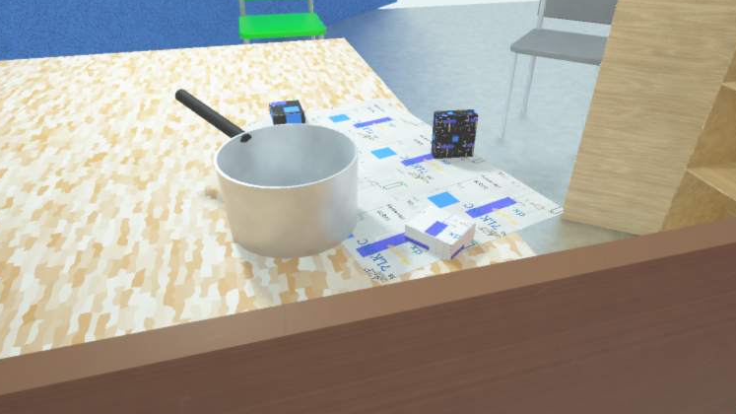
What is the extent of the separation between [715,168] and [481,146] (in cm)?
102.4

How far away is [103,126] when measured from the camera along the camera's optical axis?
104.7 centimetres

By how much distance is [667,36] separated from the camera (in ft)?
4.66

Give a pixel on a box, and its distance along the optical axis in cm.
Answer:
[287,112], 103.8 cm

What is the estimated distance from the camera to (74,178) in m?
0.86

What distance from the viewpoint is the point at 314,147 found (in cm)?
78.2

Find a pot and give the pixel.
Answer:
[280,164]

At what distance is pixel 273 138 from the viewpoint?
2.530ft

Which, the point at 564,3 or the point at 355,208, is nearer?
the point at 355,208

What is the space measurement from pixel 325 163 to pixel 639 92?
4.022 ft

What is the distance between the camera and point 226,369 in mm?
215

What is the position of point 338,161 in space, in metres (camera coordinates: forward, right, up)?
(0.770, -0.048, 0.073)

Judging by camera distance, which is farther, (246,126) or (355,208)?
(246,126)

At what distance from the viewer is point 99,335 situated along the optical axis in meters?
0.55

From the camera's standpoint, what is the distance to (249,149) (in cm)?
75.6

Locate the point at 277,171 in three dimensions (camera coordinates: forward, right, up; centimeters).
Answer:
(80.1, -15.0, 5.9)

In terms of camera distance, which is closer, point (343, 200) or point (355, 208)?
point (343, 200)

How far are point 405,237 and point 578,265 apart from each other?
0.45 metres

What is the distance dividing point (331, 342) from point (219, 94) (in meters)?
1.10
